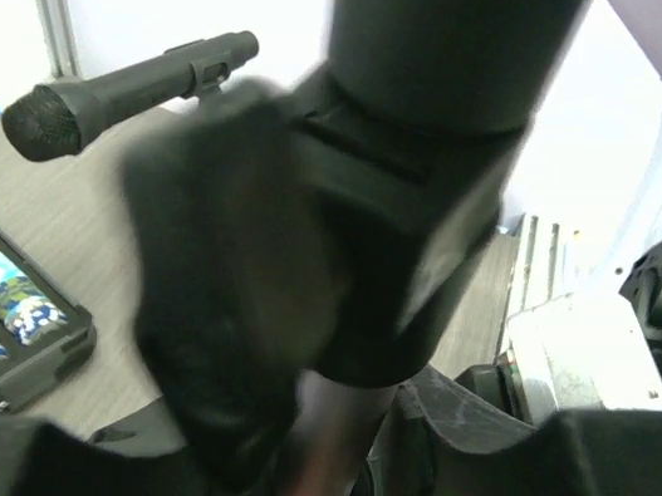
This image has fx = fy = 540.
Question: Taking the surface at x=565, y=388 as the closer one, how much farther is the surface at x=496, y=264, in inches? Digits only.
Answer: 20.4

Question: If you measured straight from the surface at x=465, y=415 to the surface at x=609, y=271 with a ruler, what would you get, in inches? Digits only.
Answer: 15.5

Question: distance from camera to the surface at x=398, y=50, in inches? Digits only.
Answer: 2.3

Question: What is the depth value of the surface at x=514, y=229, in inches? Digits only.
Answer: 29.1

